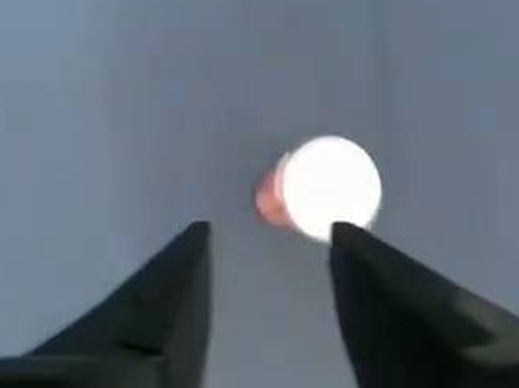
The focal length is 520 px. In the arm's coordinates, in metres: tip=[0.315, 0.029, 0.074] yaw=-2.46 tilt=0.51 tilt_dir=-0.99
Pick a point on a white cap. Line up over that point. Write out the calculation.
White cap: pixel (326, 189)
Spot straight below the gripper: (250, 245)
Gap right in the picture ≈ 0.014 m
Gap up in the picture ≈ 0.016 m
Picture right, in the arm's axes = (cos(yaw), sin(yaw)) = (cos(-2.46), sin(-2.46)) = (-0.777, -0.630)
Picture up, in the arm's axes = (-sin(yaw), cos(yaw)) = (0.630, -0.777)
Move = gap right · picture right + gap up · picture up = 0.014 · (-0.777, -0.630) + 0.016 · (0.630, -0.777) = (-0.001, -0.021) m
Target = tip + move = (0.315, 0.029) + (-0.001, -0.021) = (0.314, 0.008) m
Distance to move = √((-0.001)² + (-0.021)²) = 0.021 m
Already lined up (within 0.02 m)? 0.021 ≥ 0.02, so no
